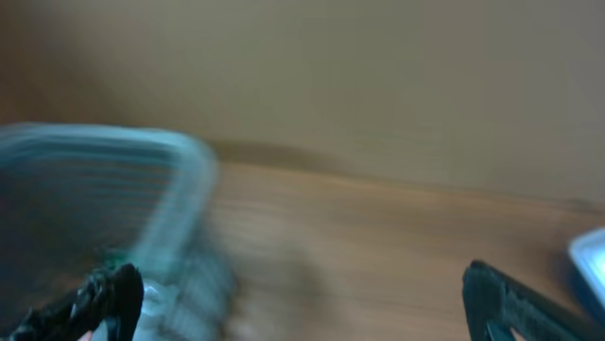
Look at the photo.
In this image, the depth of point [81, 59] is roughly 55.9 cm.
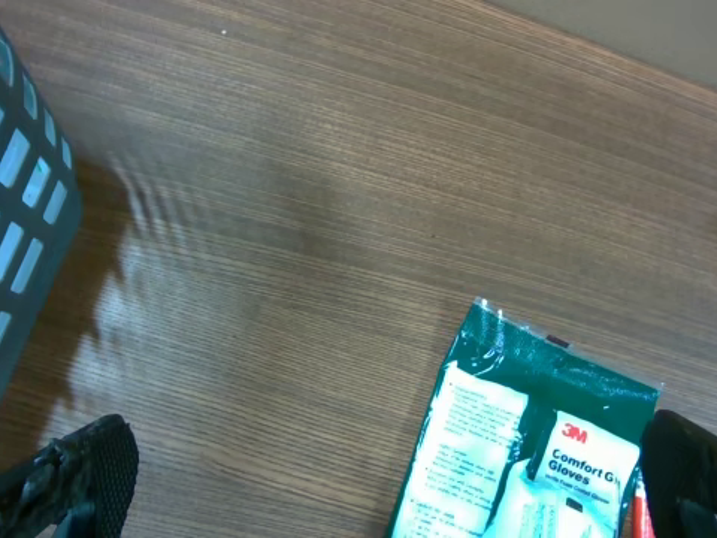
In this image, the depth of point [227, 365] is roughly 28.9 cm.
